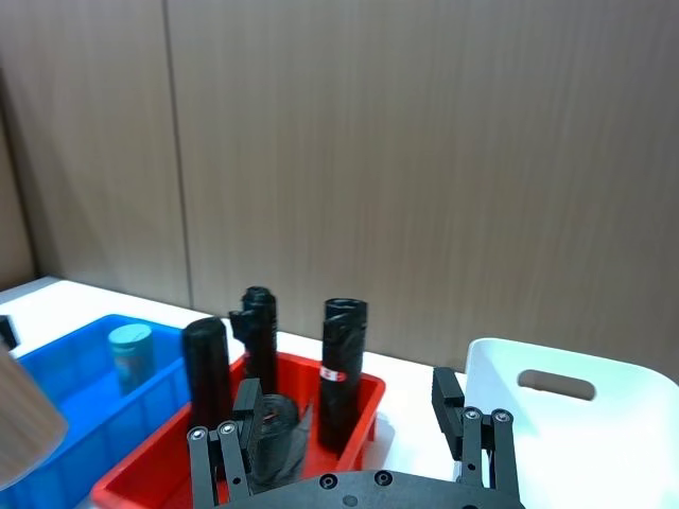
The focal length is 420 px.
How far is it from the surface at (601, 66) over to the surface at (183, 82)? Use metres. 0.554m
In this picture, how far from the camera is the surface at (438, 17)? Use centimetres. 48.5cm
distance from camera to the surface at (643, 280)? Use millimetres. 487mm
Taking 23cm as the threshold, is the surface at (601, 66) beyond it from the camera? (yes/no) Yes
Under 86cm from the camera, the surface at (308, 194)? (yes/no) Yes
